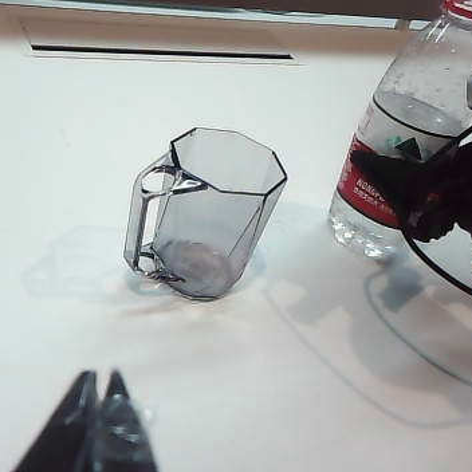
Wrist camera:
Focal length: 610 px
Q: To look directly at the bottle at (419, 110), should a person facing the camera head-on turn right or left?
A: Left.
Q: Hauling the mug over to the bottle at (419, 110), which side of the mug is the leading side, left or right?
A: Right.
